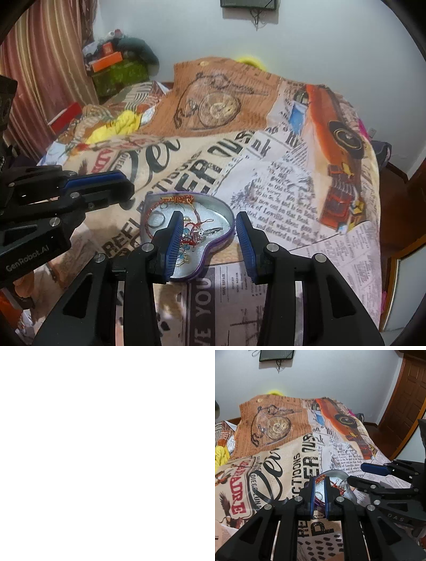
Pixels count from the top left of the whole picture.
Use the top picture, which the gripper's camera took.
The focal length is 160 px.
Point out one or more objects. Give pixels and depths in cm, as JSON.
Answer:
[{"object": "bed", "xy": [266, 186], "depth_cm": 21.8}, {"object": "heart tin", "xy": [223, 210], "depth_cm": 17.4}]

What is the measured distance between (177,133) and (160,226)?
14.13 inches

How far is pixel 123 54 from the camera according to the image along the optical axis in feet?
3.33

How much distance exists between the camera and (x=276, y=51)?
2.892ft

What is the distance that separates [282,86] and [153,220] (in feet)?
2.14

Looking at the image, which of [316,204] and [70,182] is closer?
[70,182]

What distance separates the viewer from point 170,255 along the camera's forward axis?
0.08 meters

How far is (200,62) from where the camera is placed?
1.646 ft

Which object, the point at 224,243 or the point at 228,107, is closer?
the point at 224,243

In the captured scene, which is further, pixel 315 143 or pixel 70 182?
pixel 315 143

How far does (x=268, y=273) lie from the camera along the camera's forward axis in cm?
6.4

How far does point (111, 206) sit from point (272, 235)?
227 mm

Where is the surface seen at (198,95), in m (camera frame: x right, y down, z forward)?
(-0.027, -0.251, 0.475)

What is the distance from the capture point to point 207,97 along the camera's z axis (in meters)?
0.47

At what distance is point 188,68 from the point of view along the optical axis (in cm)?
50.1

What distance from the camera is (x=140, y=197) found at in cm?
21.7

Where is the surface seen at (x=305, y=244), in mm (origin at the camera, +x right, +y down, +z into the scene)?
(118, 83, 161)

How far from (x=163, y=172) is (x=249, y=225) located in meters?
0.20
